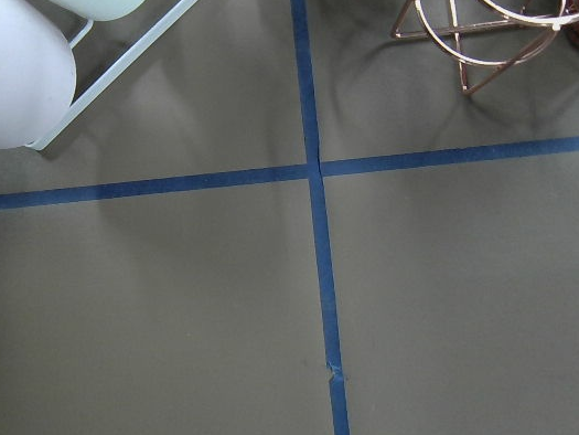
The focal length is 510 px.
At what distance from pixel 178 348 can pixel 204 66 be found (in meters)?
0.191

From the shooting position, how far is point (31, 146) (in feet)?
1.119

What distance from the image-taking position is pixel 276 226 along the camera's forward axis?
0.345 meters

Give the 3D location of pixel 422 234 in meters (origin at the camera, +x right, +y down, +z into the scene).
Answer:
(0.089, 0.012, 0.347)

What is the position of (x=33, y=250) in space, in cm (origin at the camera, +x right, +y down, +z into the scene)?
(-17.3, 2.2, 34.2)

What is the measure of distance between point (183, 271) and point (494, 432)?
23.4 centimetres

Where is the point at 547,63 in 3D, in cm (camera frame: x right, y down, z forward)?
(17.3, -10.3, 35.2)

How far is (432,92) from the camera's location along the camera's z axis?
0.350 m

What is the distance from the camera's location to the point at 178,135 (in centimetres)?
34.6

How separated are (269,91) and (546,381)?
0.268m

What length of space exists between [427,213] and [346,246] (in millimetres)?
58

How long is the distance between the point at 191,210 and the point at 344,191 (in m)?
0.104

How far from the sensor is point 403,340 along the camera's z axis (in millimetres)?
344

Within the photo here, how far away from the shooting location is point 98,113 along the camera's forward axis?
346 mm

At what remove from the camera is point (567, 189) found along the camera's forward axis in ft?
1.146

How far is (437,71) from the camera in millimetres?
350

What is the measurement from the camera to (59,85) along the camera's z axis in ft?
0.812

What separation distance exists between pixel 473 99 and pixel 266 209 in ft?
0.516
